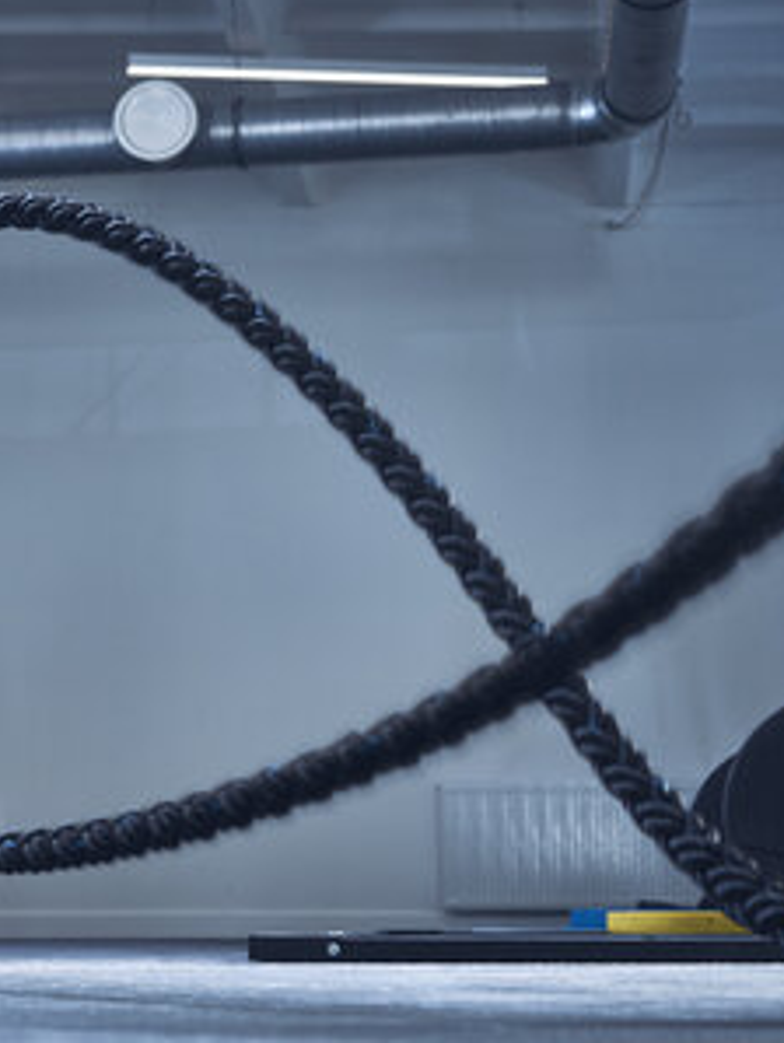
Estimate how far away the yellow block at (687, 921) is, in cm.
498.8
